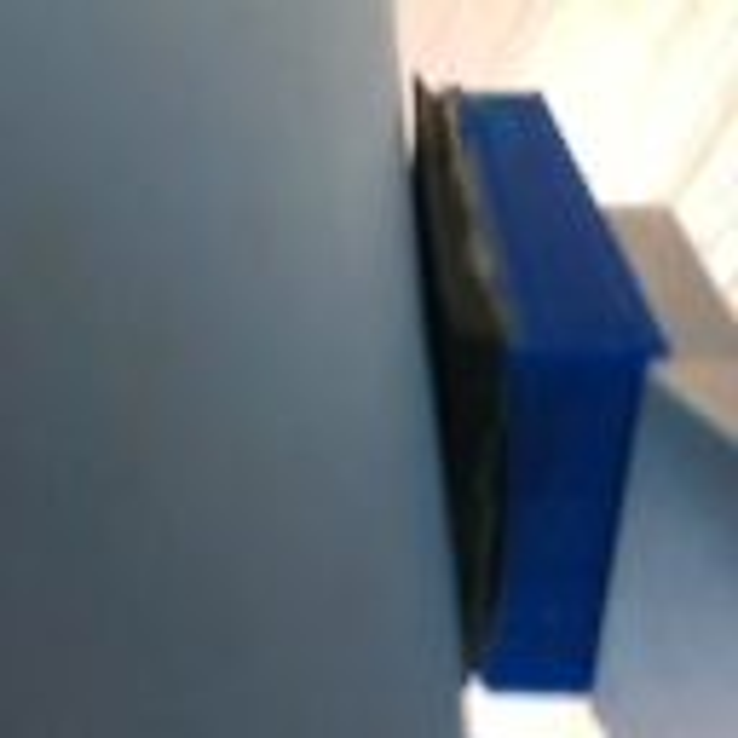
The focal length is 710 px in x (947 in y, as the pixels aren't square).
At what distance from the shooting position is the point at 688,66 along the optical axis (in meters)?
0.253

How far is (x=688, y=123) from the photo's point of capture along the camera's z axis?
0.845 feet

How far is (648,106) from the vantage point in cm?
25.7

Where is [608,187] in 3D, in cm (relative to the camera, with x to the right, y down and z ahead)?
(8.8, -5.0, 26.4)

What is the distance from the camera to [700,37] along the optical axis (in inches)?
9.81

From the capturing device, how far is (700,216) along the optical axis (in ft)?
0.870

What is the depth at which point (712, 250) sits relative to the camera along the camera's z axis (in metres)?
0.269

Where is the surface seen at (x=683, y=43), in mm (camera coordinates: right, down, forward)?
(109, -85, 250)

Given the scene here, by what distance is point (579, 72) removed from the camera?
0.837 feet

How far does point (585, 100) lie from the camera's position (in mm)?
258

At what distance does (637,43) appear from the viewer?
0.824 feet
